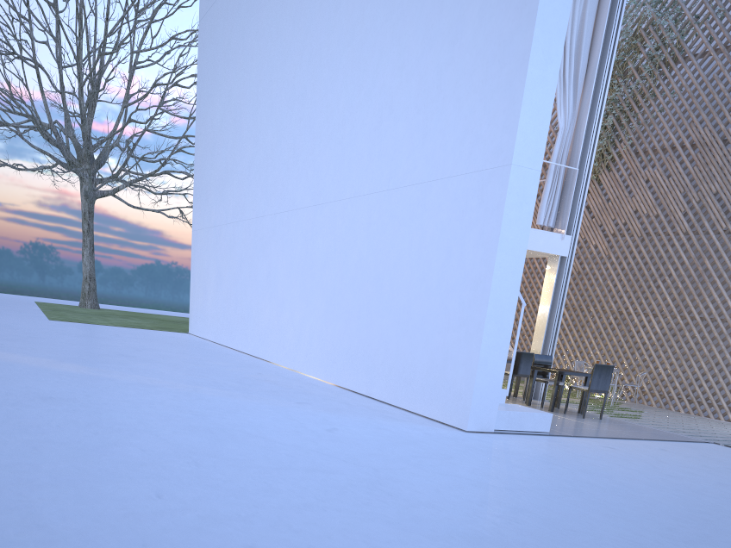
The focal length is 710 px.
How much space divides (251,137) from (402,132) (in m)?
3.59

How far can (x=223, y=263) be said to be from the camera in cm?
941

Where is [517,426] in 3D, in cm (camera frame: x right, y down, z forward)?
(94, 87, 437)

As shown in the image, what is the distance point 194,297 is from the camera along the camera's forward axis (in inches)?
425

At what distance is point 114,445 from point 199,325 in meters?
7.86

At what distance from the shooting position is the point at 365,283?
5.66 meters

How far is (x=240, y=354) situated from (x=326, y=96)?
109 inches

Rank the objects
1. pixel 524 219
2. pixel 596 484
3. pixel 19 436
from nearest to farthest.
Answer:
pixel 19 436
pixel 596 484
pixel 524 219

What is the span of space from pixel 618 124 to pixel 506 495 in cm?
697

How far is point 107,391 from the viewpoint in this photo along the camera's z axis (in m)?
4.11

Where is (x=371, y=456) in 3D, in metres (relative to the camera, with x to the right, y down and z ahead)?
(0.03, 0.74, 3.08)

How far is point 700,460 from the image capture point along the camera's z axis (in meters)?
4.12

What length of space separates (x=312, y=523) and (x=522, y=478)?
1323mm

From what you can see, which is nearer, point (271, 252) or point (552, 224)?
point (552, 224)

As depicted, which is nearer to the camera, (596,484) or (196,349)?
(596,484)

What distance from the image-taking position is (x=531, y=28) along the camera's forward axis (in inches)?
168

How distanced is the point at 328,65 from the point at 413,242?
225 centimetres

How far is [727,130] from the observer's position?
7766mm

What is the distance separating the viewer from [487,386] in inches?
165

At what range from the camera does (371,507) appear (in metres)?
2.20

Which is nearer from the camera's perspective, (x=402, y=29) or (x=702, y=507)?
(x=702, y=507)

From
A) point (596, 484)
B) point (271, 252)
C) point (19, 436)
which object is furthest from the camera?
point (271, 252)

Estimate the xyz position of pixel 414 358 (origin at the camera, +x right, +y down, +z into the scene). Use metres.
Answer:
(0.32, 0.51, 4.83)
